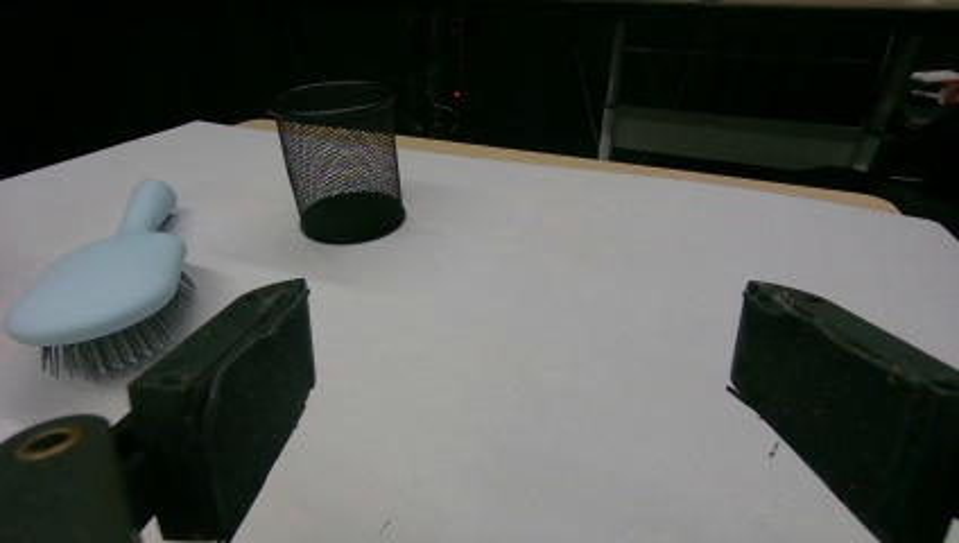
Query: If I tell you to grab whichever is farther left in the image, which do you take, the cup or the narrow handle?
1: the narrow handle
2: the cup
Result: 1
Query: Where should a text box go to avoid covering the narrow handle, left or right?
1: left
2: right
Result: 2
